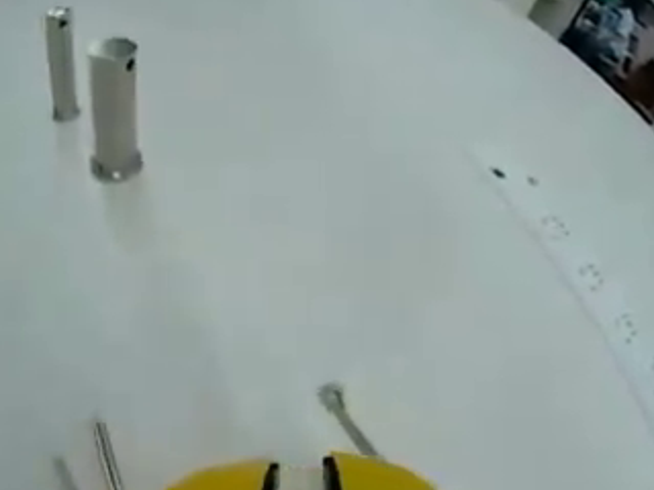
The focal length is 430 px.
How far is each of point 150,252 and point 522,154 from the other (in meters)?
0.286

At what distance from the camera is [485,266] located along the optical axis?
0.222 meters

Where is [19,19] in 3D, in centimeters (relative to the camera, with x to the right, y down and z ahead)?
(-25.0, -19.6, 25.7)

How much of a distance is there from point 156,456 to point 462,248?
7.01 inches

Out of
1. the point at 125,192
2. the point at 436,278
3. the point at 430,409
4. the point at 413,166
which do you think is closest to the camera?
the point at 430,409

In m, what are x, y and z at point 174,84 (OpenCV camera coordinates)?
(-0.091, -0.100, 0.242)

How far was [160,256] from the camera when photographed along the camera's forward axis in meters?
0.167

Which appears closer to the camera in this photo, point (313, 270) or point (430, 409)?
point (430, 409)

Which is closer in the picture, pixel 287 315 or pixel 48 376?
pixel 48 376

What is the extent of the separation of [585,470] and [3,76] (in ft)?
1.328

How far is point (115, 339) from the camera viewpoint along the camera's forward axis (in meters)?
0.139

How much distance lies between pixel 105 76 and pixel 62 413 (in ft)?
0.413

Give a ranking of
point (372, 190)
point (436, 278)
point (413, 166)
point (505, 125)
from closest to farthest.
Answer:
point (436, 278), point (372, 190), point (413, 166), point (505, 125)

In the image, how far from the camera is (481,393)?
6.78 inches

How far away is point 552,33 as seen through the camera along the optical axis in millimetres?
3089

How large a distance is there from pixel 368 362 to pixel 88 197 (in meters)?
0.142

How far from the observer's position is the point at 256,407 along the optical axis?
141mm

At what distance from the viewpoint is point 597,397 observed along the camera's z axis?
192 millimetres

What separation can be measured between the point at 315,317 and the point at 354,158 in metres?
0.108

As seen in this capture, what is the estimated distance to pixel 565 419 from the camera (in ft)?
0.578

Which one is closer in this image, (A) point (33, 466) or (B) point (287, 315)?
(A) point (33, 466)

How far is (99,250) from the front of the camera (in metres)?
0.159

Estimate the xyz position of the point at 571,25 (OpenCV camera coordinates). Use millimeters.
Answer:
(2144, -1904, 2959)
